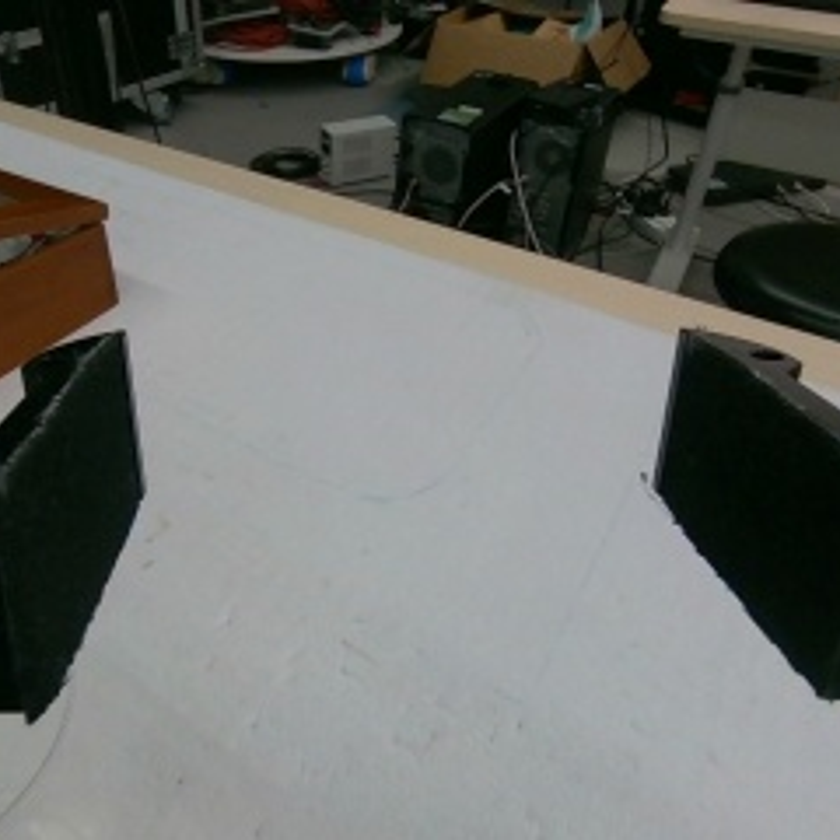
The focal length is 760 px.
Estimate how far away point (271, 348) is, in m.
0.41
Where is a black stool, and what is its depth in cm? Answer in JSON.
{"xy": [838, 281], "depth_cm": 92.3}
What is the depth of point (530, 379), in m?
0.39
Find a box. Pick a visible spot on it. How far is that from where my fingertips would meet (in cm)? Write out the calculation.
Where the fingertips would meet: at (399, 462), depth ≈ 11.2 cm
Box: at (502, 36), depth ≈ 234.3 cm
Ahead = object depth − fingertip depth = 234.3 − 11.2 = 223.1 cm
Right of the fingertips ≈ 49.6 cm
Down from the fingertips ≈ -118.7 cm
Straight-line distance = √(ahead² + right² + down²) = √(223.1² + 49.6² + (-118.7)²) = 257.5 cm
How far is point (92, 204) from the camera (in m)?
0.40
